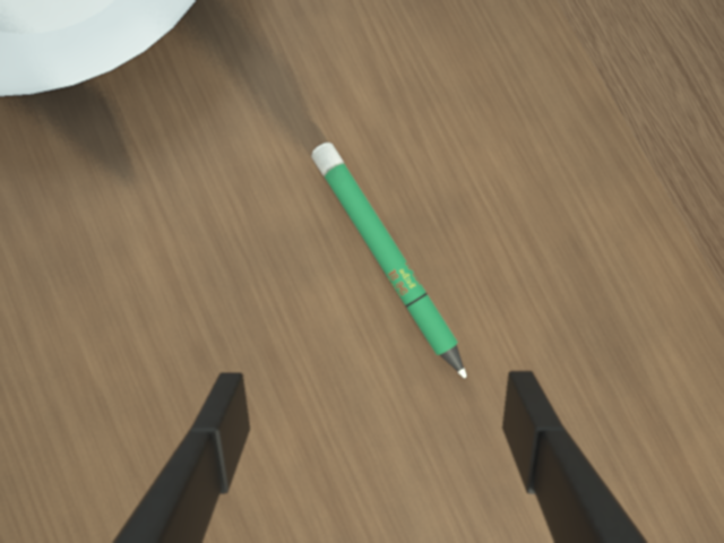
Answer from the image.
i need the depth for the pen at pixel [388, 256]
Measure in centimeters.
19.7 centimeters
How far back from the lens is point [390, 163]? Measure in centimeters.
21.5 centimeters
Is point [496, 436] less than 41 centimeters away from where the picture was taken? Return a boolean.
true
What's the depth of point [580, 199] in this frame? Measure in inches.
8.8 inches
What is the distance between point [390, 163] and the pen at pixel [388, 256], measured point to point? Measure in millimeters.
47 millimeters
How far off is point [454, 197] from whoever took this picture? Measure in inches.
8.5 inches
